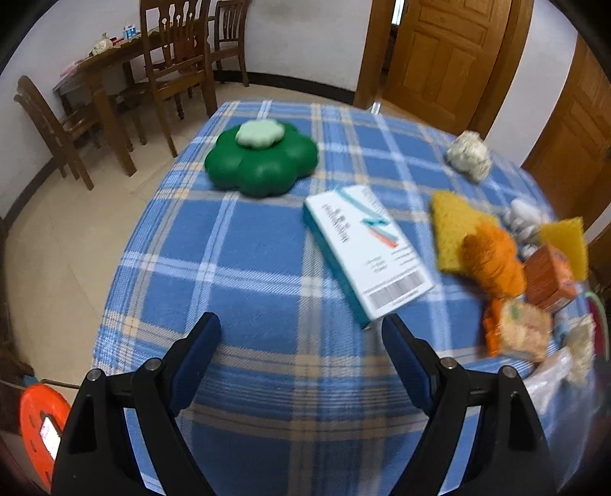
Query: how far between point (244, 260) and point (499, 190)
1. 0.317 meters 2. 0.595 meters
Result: 1. 0.317 meters
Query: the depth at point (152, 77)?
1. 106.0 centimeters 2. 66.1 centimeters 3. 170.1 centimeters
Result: 2. 66.1 centimeters
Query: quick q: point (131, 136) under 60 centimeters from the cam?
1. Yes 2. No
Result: 2. No
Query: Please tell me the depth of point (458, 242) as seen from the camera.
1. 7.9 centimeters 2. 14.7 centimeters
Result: 2. 14.7 centimeters
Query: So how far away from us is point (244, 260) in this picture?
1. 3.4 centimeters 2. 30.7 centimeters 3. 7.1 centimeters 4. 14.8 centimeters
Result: 4. 14.8 centimeters
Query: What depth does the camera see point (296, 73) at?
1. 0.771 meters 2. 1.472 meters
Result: 2. 1.472 meters
